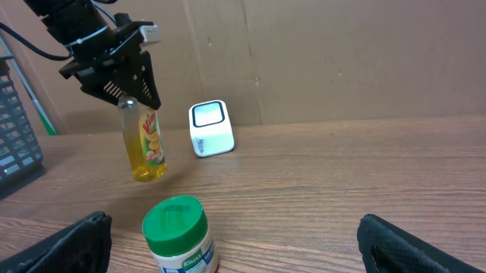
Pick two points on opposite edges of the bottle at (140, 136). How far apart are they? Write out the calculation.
True span ~ 5.0 cm
Endpoints: (124, 140), (159, 133)
Apparent span = sqrt((159 - 124)**2 + (140 - 133)**2) = 36 px
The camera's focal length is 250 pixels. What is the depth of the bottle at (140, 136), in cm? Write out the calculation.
Distance = focal length * true span / apparent span = 250 * 5.0 / 36 = 34.7 cm
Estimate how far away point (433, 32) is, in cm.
46.0
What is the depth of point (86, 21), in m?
0.272
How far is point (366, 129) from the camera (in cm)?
52.9
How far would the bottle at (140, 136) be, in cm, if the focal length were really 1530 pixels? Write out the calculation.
Distance = focal length * true span / apparent span = 1530 * 5.0 / 36 = 212.5 cm
